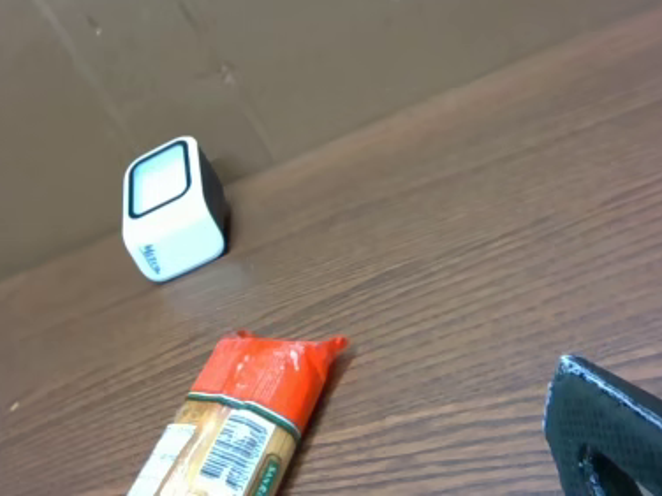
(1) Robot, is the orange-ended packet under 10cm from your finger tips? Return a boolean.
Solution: false
